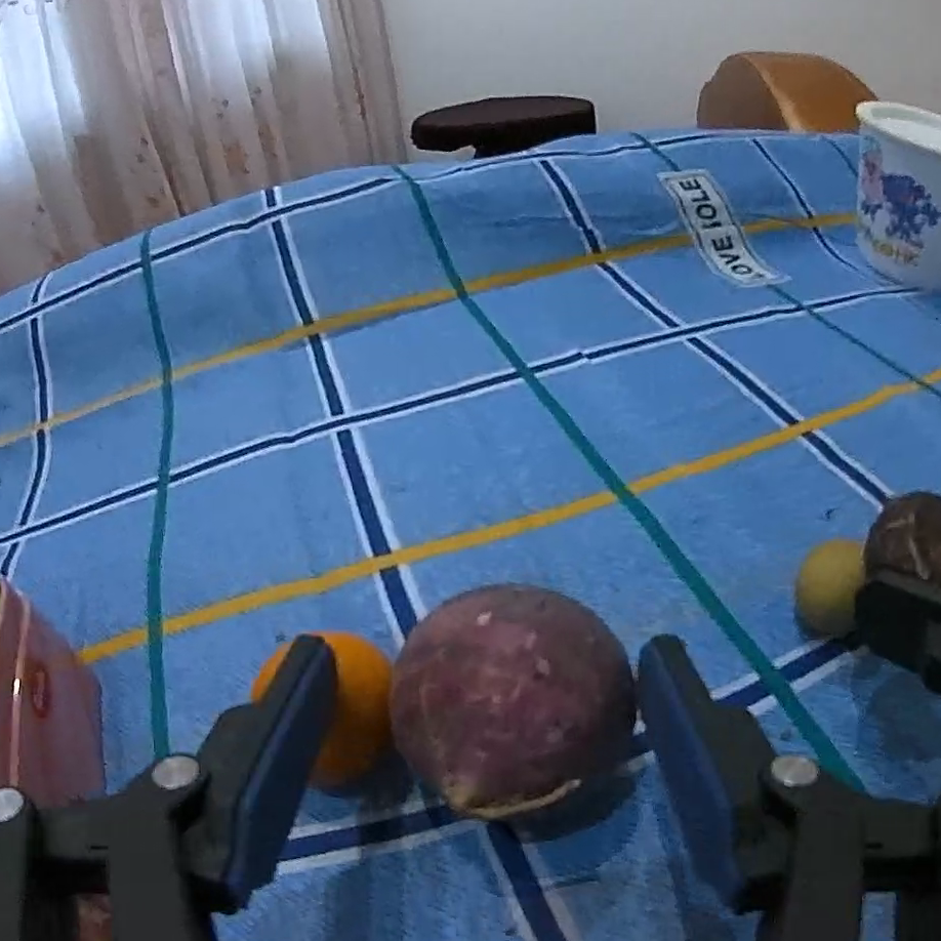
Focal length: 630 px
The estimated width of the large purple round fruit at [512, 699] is 0.048 m.
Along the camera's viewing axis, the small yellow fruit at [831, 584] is 0.142 m out.
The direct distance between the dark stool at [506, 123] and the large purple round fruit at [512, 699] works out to 1.950 m.
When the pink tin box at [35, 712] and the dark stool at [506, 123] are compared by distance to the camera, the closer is the pink tin box.
